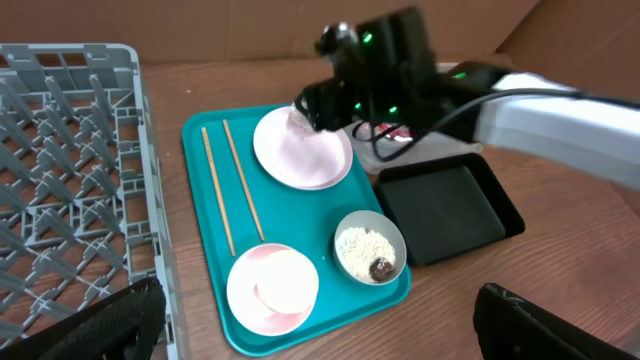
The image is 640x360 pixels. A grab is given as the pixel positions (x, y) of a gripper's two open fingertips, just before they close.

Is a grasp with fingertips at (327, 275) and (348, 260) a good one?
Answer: Yes

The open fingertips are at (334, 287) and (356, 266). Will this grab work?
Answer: Yes

